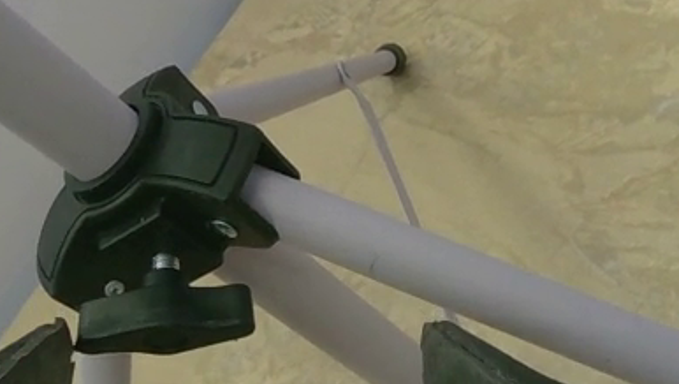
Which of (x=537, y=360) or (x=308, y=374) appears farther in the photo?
(x=308, y=374)

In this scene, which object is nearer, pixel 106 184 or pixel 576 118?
pixel 106 184

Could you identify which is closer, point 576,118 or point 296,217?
point 296,217

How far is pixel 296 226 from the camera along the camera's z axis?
153 millimetres

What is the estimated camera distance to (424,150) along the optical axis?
0.434 metres

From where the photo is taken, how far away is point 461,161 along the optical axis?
1.361ft

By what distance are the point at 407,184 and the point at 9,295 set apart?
354 mm

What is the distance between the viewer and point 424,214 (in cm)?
41.0

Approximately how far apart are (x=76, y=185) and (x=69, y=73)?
0.025 m

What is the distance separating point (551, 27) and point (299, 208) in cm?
31.8

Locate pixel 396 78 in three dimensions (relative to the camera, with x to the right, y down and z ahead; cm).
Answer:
(3.4, -7.1, 47.8)

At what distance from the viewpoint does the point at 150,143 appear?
0.509 ft

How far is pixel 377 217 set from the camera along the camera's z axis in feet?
0.504

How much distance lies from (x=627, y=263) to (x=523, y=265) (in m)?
0.045

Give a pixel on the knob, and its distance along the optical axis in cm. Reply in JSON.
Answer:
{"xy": [162, 319], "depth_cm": 15.1}

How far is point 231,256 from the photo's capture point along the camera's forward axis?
17.2 cm

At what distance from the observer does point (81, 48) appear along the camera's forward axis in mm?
576

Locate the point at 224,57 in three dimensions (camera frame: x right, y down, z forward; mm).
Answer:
(-94, -109, 606)
